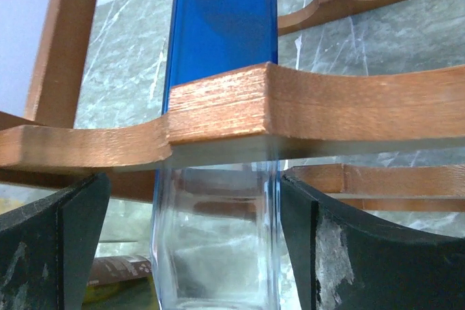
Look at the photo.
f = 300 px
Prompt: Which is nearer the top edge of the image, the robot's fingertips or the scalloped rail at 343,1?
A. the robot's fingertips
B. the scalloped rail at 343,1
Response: B. the scalloped rail at 343,1

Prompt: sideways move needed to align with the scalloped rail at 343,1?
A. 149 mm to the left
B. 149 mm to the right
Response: B. 149 mm to the right

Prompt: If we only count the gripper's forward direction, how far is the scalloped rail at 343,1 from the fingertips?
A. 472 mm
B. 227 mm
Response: B. 227 mm

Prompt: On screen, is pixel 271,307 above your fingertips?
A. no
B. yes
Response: A. no

